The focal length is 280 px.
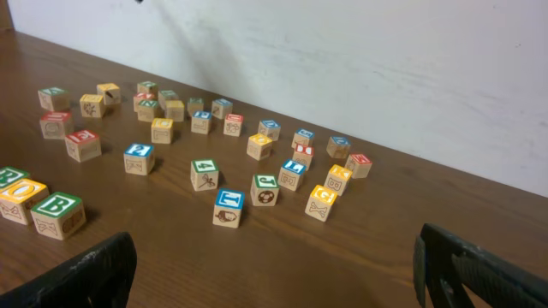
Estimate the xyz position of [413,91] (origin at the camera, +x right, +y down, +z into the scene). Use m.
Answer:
(0.279, -0.122, 0.543)

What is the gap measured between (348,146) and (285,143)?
0.12 m

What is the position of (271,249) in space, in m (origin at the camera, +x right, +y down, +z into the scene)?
(0.000, 0.108, 0.309)

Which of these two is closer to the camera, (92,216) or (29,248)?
(29,248)

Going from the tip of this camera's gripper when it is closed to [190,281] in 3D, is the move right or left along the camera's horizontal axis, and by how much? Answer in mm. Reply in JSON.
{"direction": "left", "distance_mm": 76}

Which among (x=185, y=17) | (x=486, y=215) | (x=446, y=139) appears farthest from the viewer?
(x=185, y=17)

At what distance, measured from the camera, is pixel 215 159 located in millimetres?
439

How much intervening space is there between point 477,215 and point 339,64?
14.31 inches

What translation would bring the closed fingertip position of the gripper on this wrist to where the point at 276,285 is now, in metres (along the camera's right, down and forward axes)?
(0.006, 0.096, 0.178)

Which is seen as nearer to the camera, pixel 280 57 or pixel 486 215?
pixel 486 215

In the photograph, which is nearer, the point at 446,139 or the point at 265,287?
the point at 265,287

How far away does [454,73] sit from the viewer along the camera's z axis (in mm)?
507

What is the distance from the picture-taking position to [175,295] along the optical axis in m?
0.25

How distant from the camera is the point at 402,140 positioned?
0.59 meters

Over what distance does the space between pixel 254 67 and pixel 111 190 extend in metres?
0.41

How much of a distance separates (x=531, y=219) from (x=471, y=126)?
0.612 ft

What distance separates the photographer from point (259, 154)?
454 millimetres

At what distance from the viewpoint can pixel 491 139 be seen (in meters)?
0.54

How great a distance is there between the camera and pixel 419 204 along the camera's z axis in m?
0.44

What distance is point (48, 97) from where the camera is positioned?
0.45 m

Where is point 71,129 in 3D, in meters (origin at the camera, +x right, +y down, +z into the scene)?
(-0.303, -0.035, 0.418)

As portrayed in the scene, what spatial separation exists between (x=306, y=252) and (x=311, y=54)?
1.354 ft

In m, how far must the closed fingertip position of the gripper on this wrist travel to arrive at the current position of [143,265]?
0.22

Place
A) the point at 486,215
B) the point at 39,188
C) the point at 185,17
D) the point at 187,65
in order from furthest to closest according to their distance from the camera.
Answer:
the point at 187,65
the point at 185,17
the point at 486,215
the point at 39,188

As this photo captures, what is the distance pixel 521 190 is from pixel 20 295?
749 millimetres

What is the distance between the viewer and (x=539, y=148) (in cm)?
51.6

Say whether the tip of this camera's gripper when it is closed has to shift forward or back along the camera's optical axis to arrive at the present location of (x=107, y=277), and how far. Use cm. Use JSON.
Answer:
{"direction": "back", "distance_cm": 1.9}
